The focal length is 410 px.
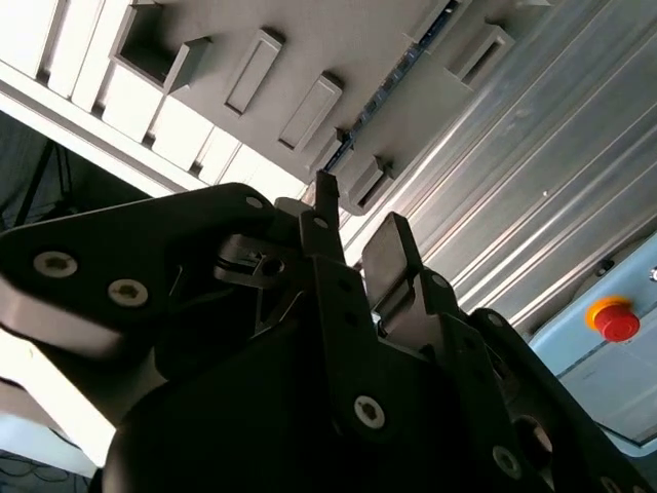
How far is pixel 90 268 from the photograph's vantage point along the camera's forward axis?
0.232 feet

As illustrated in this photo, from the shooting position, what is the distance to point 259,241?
0.361 feet

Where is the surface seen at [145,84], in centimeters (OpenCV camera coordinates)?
(-12.9, -11.2, 28.7)

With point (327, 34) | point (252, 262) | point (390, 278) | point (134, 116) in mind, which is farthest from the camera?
point (134, 116)

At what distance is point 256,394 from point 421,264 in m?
0.084

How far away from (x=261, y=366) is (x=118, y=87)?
288 mm

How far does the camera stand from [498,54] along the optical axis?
0.242 m

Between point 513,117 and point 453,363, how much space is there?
255mm

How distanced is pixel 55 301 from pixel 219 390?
0.029m

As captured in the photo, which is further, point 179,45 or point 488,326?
point 179,45

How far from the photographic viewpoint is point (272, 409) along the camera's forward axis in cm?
6.6

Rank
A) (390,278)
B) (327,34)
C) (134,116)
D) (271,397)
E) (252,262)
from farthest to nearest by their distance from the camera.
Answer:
(134,116)
(327,34)
(390,278)
(252,262)
(271,397)

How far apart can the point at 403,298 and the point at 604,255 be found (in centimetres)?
30.4

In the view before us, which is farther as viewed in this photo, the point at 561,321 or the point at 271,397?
the point at 561,321

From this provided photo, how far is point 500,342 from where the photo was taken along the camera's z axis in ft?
0.385

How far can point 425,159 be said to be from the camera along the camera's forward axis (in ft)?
1.015

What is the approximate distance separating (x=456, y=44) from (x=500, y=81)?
4.3 cm

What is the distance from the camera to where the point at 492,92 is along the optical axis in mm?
282

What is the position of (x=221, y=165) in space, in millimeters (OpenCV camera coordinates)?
(-83, -60, 318)

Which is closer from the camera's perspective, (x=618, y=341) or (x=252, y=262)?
(x=252, y=262)

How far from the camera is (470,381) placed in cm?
8.5

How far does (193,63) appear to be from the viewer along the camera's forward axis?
256mm

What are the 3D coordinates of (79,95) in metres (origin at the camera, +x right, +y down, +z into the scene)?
(-0.180, -0.107, 0.292)
